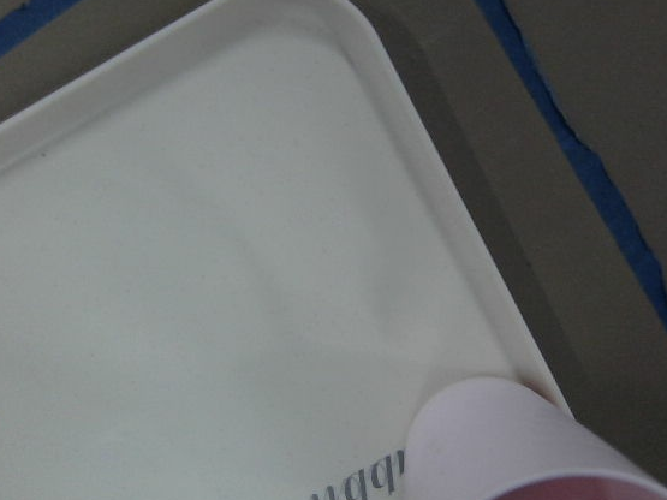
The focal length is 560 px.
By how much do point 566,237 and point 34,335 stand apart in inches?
7.70

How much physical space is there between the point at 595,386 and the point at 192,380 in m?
0.150

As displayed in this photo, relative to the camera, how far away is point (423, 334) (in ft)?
0.667

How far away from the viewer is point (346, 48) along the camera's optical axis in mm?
189

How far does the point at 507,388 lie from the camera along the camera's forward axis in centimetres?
19.2

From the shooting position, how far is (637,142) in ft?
0.637

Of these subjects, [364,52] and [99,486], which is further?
[99,486]

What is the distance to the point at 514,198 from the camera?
0.198 meters

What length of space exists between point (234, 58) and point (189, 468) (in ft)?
0.492

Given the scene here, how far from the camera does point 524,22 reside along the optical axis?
0.189 meters

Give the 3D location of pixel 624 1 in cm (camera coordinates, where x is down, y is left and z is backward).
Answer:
(-8.5, -10.0, -18.7)

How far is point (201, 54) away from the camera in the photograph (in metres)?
0.190

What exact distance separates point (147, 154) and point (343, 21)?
0.265 feet

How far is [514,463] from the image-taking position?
5.40 inches

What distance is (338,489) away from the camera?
0.697ft

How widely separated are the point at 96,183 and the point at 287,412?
107mm

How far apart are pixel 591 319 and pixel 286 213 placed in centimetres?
11.9

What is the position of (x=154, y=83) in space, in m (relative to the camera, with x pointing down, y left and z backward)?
(-0.057, 0.061, -0.192)

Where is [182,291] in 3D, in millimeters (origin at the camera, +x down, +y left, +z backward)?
(15, 54, -202)
